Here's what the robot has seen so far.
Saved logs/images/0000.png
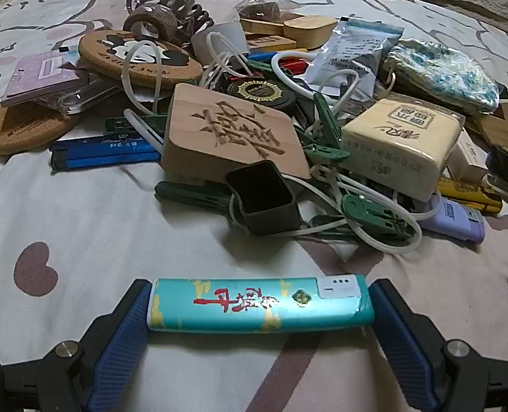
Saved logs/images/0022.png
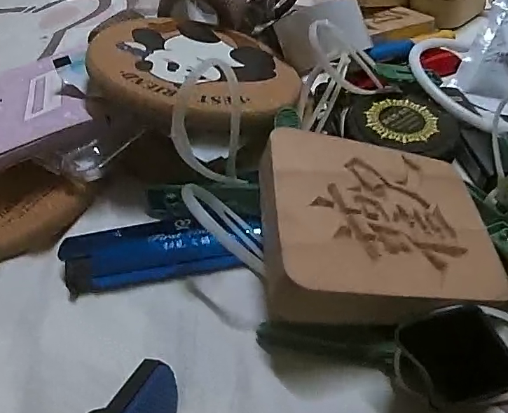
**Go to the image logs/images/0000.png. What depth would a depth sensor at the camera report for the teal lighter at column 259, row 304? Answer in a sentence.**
The picture puts the teal lighter at column 259, row 304 at a depth of 11 centimetres.

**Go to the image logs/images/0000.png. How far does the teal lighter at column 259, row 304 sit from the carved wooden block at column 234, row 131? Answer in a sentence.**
The carved wooden block at column 234, row 131 and the teal lighter at column 259, row 304 sit about 9 centimetres from each other.

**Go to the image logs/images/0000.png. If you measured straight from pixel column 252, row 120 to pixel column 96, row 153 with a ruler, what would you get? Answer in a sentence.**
A straight line from pixel column 252, row 120 to pixel column 96, row 153 would be 9 centimetres long.

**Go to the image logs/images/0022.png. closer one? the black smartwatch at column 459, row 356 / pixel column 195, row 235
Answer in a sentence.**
Depth-wise, of the black smartwatch at column 459, row 356 and pixel column 195, row 235, the nearer is the black smartwatch at column 459, row 356.

